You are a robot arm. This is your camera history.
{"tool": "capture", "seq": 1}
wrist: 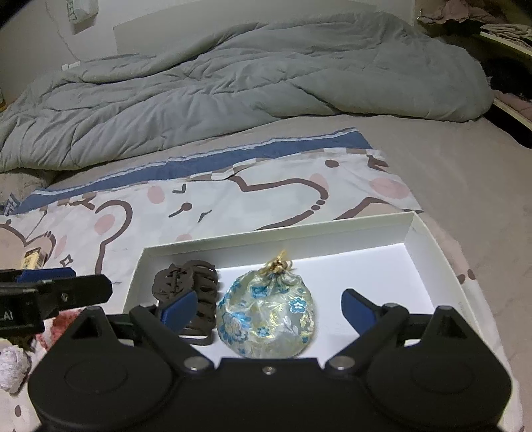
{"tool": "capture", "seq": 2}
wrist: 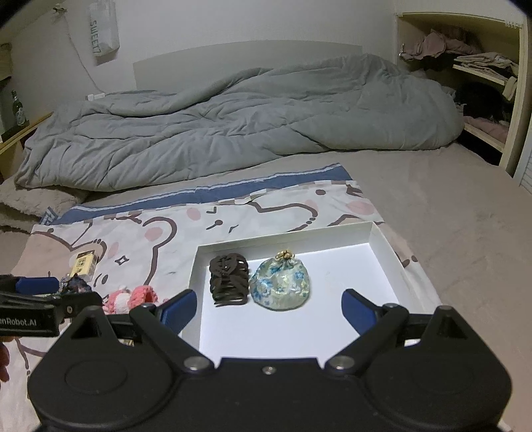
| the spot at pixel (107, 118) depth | 73.8 centimeters. |
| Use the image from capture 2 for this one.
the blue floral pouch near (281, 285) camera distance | 35.3 centimeters. |
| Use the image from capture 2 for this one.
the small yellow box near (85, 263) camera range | 41.4 centimeters. |
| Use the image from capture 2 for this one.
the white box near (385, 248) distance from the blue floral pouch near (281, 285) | 18.0 centimeters. |
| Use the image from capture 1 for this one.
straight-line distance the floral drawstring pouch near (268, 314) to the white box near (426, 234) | 18.2 centimeters. |
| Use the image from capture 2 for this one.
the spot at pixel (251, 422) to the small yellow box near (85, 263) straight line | 54.4 centimeters. |
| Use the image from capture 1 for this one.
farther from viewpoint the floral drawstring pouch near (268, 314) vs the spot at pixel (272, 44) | The spot at pixel (272, 44). |
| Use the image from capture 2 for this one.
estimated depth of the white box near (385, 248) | 37.0 centimeters. |
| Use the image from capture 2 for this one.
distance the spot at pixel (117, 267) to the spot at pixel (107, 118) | 68.6 centimeters. |
